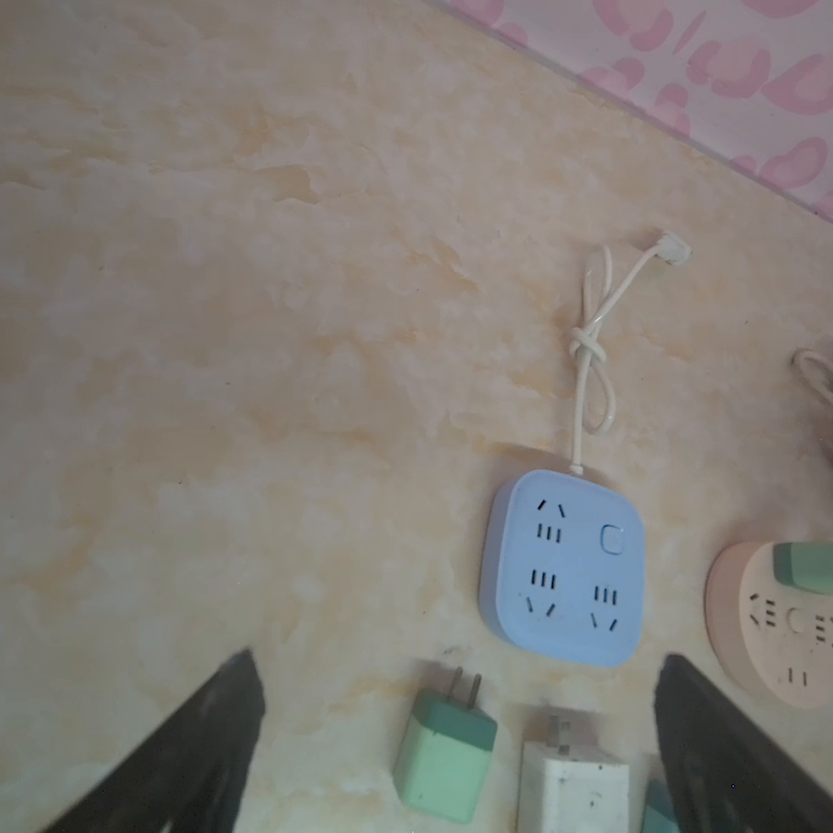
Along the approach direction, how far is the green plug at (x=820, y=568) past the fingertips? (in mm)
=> around 161 mm
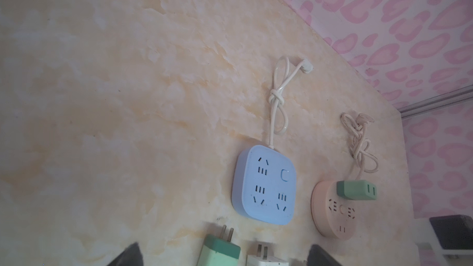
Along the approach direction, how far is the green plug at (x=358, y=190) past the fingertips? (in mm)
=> around 173 mm
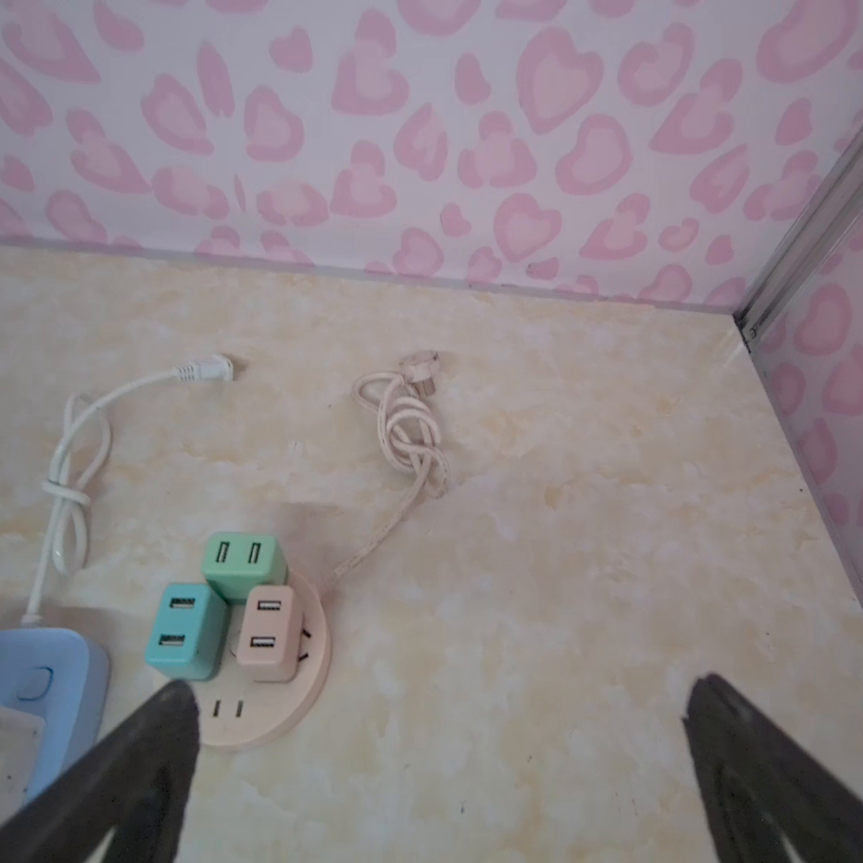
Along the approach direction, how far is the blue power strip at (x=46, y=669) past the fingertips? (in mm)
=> around 133 mm
